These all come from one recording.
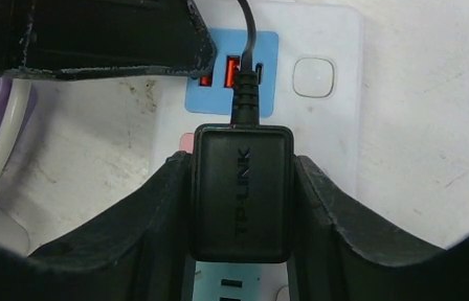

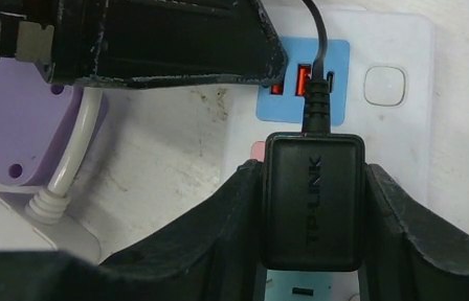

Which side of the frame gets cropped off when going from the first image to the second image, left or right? Right
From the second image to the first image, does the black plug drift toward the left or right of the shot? Left
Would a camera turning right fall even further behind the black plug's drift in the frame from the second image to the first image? Yes
